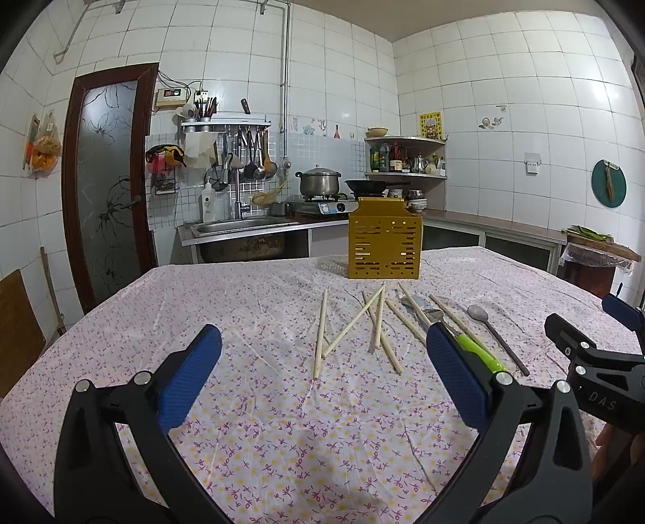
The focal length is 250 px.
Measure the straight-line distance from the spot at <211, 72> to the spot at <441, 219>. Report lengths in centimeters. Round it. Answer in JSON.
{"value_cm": 186}
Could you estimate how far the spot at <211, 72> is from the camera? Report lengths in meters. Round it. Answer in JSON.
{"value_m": 1.20}
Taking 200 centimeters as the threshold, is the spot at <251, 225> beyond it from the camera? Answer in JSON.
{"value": false}
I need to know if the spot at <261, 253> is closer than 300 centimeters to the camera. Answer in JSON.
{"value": true}
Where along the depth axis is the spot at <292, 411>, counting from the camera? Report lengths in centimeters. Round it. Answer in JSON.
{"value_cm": 18}
